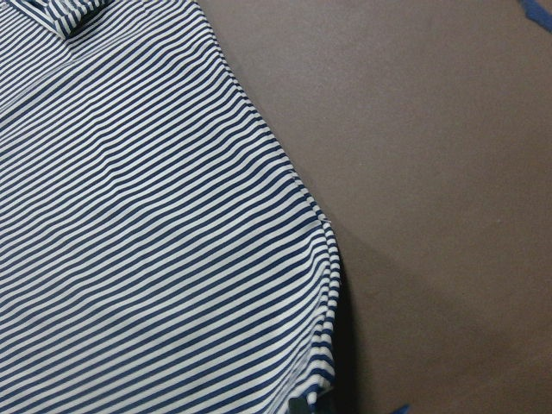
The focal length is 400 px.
Query: What's the camera's distance to pixel (x=297, y=71)? No need to be exact. Reply in plain English.
Result: Roughly 26 cm from the viewpoint.
Query: From the camera, how far is pixel (x=373, y=187)? No need to be exact. Reply in plain English.
Result: Looks like 23 cm.
Query: Depth estimate for pixel (x=384, y=64), please. No need to be exact. Reply in plain English.
Result: Pixel (x=384, y=64) sits about 25 cm away.
Query: Pixel (x=19, y=285) is how far from the camera? No need to be exact. Reply in plain English.
Result: Roughly 29 cm.
Query: Need the closer of pixel (x=141, y=185) and pixel (x=289, y=386) to the camera. Reply in plain English.
Result: Should be pixel (x=289, y=386).
